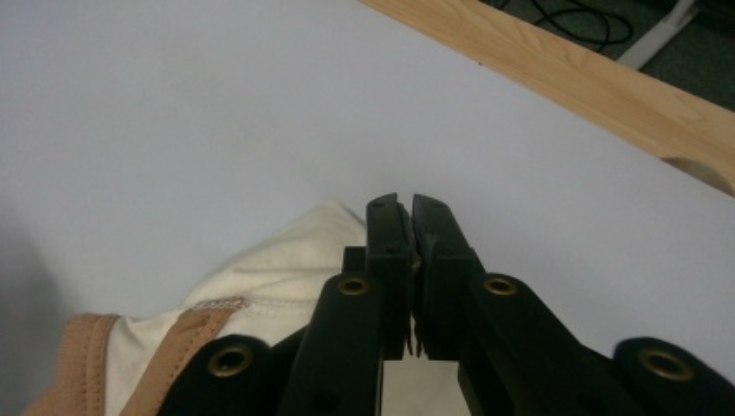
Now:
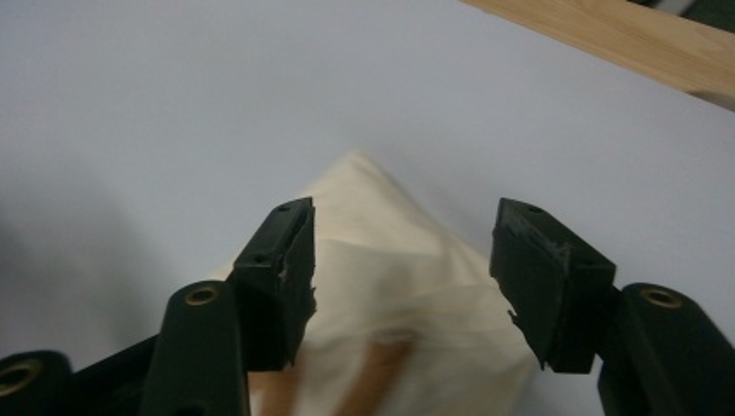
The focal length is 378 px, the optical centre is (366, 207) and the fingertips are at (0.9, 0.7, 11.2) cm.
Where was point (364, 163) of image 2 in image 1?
[336, 210]
